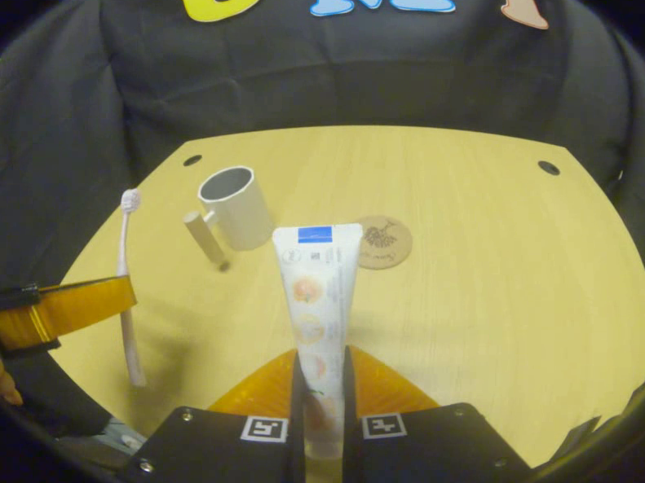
Query: please estimate depth for point <419, 101>
Measure in centimetres. Digits only.
Result: 54.3
Query: Point <320, 78> or point <373, 237>: which one is farther away from the camera?
Result: point <320, 78>
Query: How far back from the lens is point <261, 286> (centimetres)? Digits only.
Result: 30.7
Query: From this vantage point, how far off is point <356, 108> (centimetres)? Digits only.
Result: 61.4
Query: What's the 3D distance point <335, 305> to point <419, 101> (centimetres)? Digits only.
Result: 66.1
